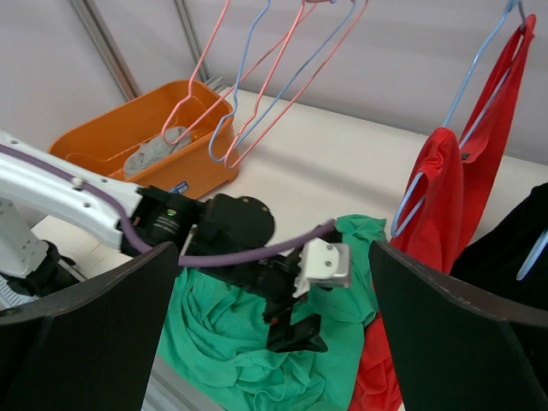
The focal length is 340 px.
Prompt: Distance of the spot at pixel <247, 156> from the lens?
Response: The depth is 34.0 in.

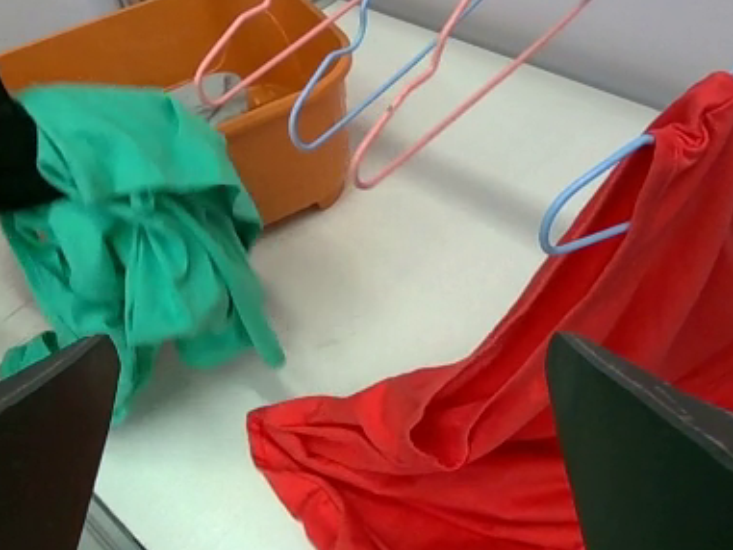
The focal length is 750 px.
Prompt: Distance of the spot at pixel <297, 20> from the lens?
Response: The depth is 32.1 in.

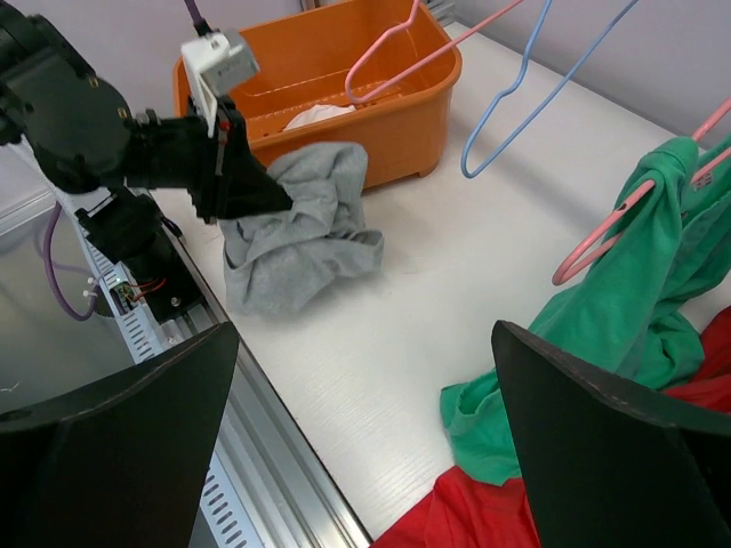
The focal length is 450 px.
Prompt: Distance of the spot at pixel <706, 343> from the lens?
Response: The depth is 18.7 in.

